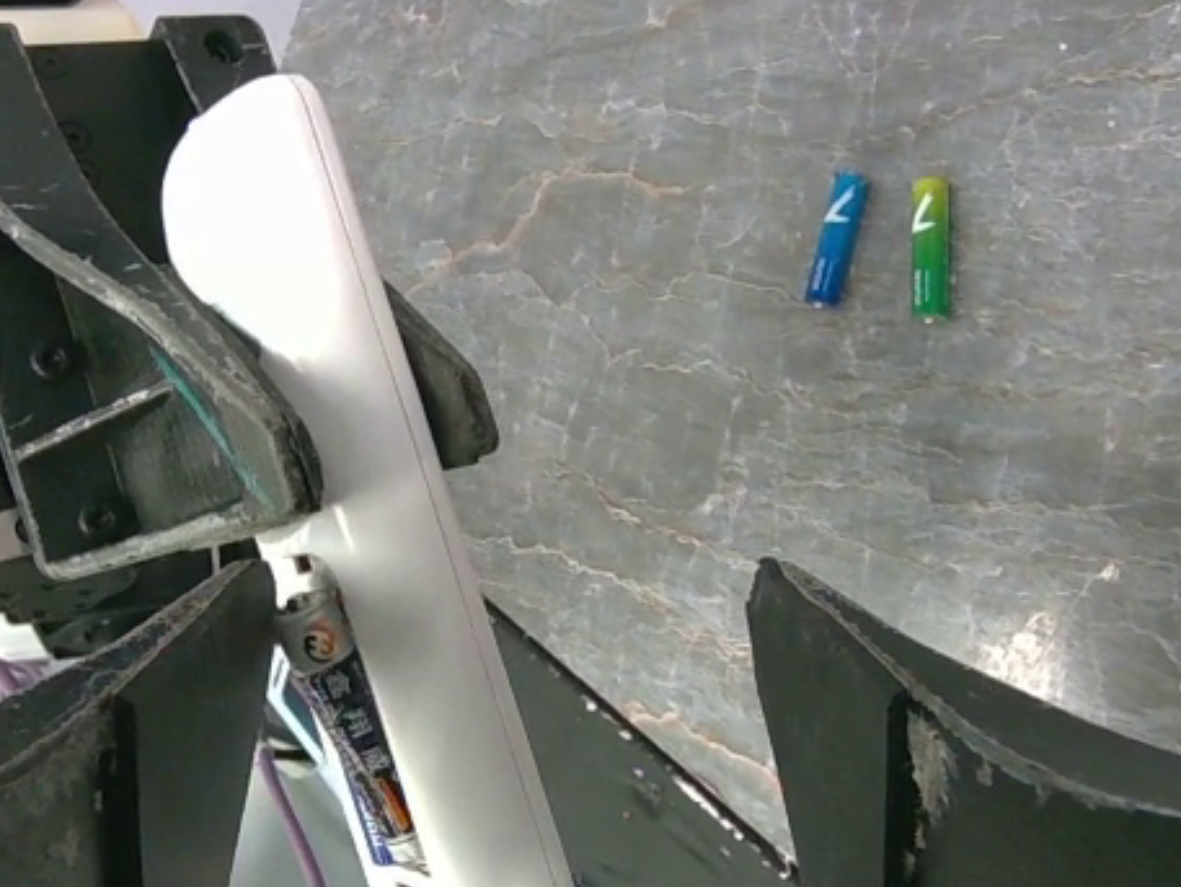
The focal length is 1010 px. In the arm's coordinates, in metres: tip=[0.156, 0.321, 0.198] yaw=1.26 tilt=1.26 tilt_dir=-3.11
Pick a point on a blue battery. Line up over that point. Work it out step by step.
Blue battery: at (833, 239)
Where the gripper would land: (509, 585)
Error right in the picture ≈ -0.035 m (measured in the arm's xy plane; from this camera angle, the point appears right of the landing spot)
Error up in the picture ≈ 0.124 m
Picture right, in the arm's axes = (cos(yaw), sin(yaw)) = (cos(1.26), sin(1.26)) = (0.306, 0.952)
Picture up, in the arm's axes = (-sin(yaw), cos(yaw)) = (-0.952, 0.306)
Move = error right × picture right + error up × picture up = -0.035 × (0.306, 0.952) + 0.124 × (-0.952, 0.306) = (-0.129, 0.005) m
Target = tip + move = (0.156, 0.321) + (-0.129, 0.005) = (0.027, 0.326) m
Length of the move = √((-0.129)² + 0.005²) = 0.129 m
Lined up before the move (within 0.02 m)? 0.129 ≥ 0.02, so no
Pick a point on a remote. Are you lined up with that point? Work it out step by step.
Remote: at (381, 616)
Where the gripper would land: (509, 585)
Error right in the picture ≈ -0.009 m
Error up in the picture ≈ -0.005 m
Picture right, in the arm's axes = (cos(yaw), sin(yaw)) = (cos(1.26), sin(1.26)) = (0.306, 0.952)
Picture up, in the arm's axes = (-sin(yaw), cos(yaw)) = (-0.952, 0.306)
Move = error right × picture right + error up × picture up = -0.009 × (0.306, 0.952) + (-0.005) × (-0.952, 0.306) = (0.002, -0.010) m
Target = tip + move = (0.156, 0.321) + (0.002, -0.010) = (0.158, 0.311) m
Length of the move = √(0.002² + (-0.010)²) = 0.010 m
Lined up (within 0.02 m)? 0.010 < 0.02, so yes
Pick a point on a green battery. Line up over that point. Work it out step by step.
Green battery: at (929, 249)
Where the gripper would land: (509, 585)
Error right in the picture ≈ -0.005 m (measured in the arm's xy plane; from this camera angle, the point appears right of the landing spot)
Error up in the picture ≈ 0.111 m
Picture right, in the arm's axes = (cos(yaw), sin(yaw)) = (cos(1.26), sin(1.26)) = (0.306, 0.952)
Picture up, in the arm's axes = (-sin(yaw), cos(yaw)) = (-0.952, 0.306)
Move = error right × picture right + error up × picture up = -0.005 × (0.306, 0.952) + 0.111 × (-0.952, 0.306) = (-0.107, 0.029) m
Target = tip + move = (0.156, 0.321) + (-0.107, 0.029) = (0.049, 0.350) m
Length of the move = √((-0.107)² + 0.029²) = 0.111 m
Lined up before the move (within 0.02 m)? 0.111 ≥ 0.02, so no
